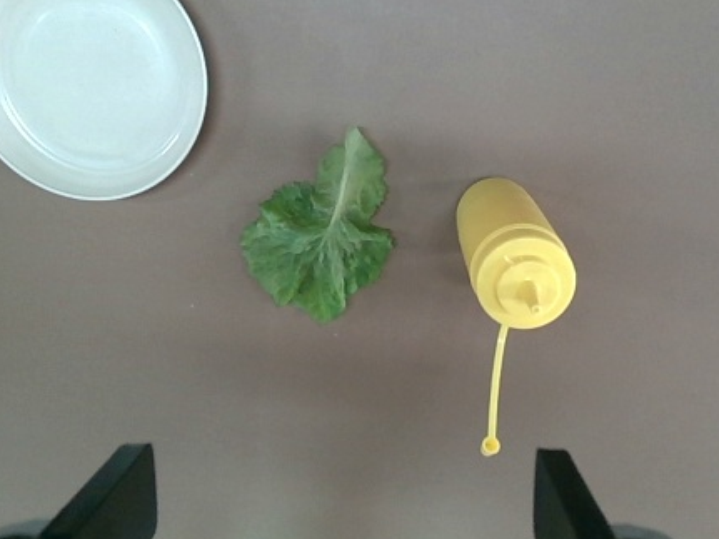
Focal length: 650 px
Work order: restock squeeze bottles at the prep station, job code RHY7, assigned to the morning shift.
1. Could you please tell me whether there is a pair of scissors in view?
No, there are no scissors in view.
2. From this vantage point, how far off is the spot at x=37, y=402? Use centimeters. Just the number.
64.0
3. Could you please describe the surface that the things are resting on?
They are resting on a plain, smooth, greyish-brown surface.
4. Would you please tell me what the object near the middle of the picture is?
A green lettuce leaf
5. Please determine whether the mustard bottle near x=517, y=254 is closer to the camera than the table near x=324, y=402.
yes
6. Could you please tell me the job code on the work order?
RHY7
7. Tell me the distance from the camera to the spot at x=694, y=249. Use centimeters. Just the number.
54.3
